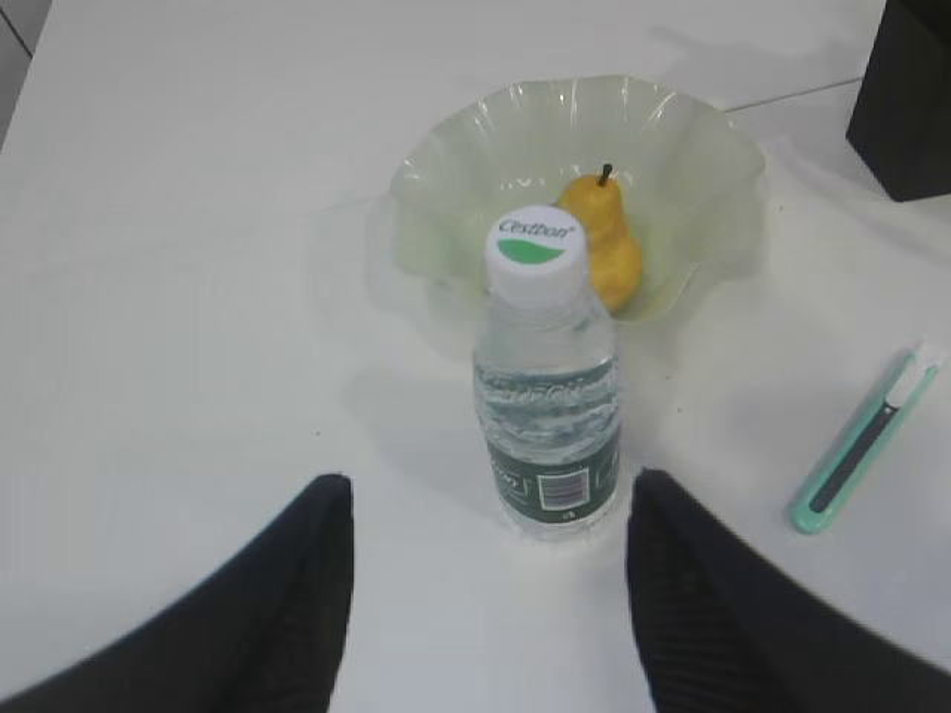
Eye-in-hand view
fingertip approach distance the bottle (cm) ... 13.1
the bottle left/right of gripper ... right
